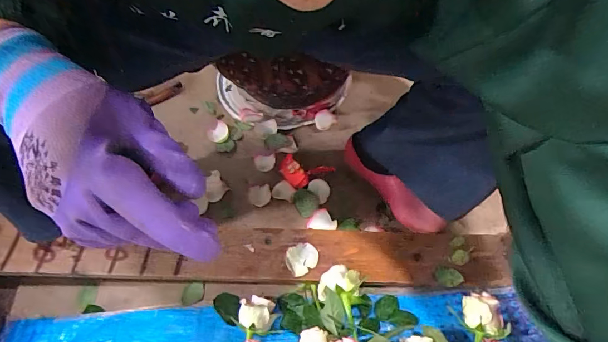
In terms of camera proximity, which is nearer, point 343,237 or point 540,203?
point 540,203

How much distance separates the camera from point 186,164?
0.230 meters

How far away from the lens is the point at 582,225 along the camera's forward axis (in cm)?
25.9

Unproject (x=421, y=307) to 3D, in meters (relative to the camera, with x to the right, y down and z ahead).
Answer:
(0.178, 0.207, 0.593)

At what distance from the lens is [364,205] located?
68.9 centimetres

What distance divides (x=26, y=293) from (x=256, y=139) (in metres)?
0.482

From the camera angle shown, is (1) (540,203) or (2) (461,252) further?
(2) (461,252)

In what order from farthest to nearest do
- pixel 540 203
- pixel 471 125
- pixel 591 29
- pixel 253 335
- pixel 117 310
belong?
pixel 117 310
pixel 253 335
pixel 471 125
pixel 540 203
pixel 591 29

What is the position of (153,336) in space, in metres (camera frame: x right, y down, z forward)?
(-0.228, 0.252, 0.592)

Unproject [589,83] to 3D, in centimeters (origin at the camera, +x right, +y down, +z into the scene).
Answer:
(15.4, -4.7, 20.9)

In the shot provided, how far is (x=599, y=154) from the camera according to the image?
9.21 inches

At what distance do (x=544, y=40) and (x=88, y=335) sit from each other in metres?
0.680

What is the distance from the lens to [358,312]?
1.890 ft

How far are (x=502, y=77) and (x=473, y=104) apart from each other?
0.652 feet

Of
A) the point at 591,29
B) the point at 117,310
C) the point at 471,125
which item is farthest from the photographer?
the point at 117,310

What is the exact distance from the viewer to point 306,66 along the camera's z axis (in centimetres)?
62.4

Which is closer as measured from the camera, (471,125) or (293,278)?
(471,125)

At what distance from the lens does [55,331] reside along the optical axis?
59.6cm

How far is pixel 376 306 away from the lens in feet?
1.947

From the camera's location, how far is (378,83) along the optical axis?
0.842 metres

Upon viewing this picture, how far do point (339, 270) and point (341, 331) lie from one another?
3.12 inches

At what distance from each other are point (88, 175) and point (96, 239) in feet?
0.168

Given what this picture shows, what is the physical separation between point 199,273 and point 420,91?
1.302 feet
